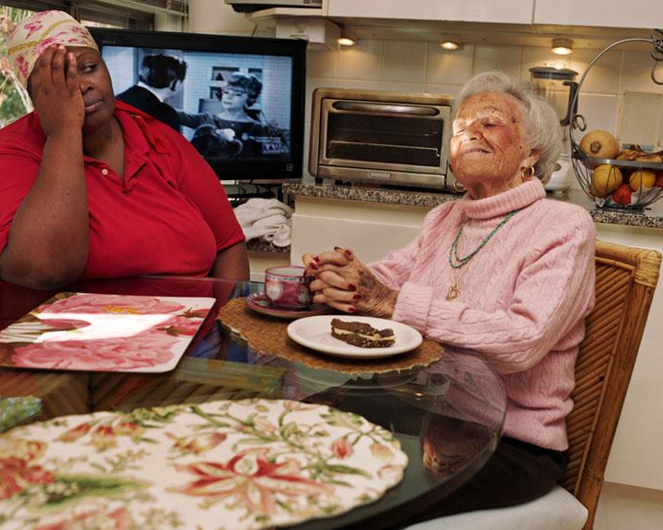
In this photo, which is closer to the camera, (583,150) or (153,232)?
(153,232)

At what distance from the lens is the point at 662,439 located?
6.86 feet

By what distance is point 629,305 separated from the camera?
1.27 m

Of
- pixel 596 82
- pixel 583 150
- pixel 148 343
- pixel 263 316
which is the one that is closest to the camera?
pixel 148 343

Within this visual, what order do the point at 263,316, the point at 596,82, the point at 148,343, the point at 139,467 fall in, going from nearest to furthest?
the point at 139,467, the point at 148,343, the point at 263,316, the point at 596,82

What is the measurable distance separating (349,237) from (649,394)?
1.01m

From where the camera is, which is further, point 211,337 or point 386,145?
point 386,145

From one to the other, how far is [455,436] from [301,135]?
2064 millimetres

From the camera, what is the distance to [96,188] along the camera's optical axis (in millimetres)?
1657

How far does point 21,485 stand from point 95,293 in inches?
29.7

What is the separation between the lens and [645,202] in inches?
84.6

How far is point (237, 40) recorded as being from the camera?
266 cm

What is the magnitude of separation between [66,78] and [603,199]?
1505 mm

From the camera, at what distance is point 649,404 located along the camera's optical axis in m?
2.09

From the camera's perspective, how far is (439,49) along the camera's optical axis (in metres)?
2.84

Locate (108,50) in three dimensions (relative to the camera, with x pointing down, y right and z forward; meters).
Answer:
(-0.75, -0.77, 2.59)

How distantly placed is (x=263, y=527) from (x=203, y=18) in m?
2.84

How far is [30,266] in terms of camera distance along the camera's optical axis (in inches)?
58.5

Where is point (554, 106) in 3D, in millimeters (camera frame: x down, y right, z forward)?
(-592, 828, 2701)

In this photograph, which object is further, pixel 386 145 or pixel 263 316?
pixel 386 145

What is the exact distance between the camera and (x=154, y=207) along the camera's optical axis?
172 centimetres

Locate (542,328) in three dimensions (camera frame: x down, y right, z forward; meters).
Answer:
(0.11, 0.35, 1.21)

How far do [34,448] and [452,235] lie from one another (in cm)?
101
